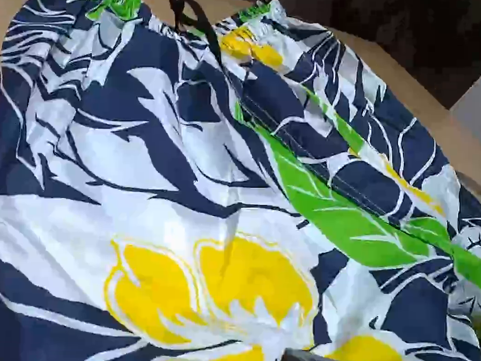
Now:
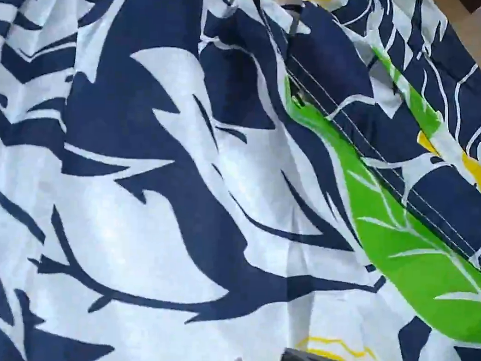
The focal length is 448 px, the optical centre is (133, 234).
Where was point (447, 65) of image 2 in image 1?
[389, 119]
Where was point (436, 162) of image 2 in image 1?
[353, 158]
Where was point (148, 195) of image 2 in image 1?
[131, 138]
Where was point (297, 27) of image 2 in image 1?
[248, 76]
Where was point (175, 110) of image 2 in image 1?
[152, 98]
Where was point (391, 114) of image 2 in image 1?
[325, 135]
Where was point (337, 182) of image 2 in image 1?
[267, 156]
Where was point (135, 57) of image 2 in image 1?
[129, 72]
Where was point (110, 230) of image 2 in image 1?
[105, 149]
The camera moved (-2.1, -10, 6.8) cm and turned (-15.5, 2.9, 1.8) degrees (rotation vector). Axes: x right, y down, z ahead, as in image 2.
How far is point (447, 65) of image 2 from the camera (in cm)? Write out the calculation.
Same point in image 1: (389, 119)
Lens distortion: too large to triangulate
Depth ≈ 33.6 cm
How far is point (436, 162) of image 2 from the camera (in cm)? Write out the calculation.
Same point in image 1: (353, 158)
Lens distortion: too large to triangulate
Depth ≈ 21.7 cm
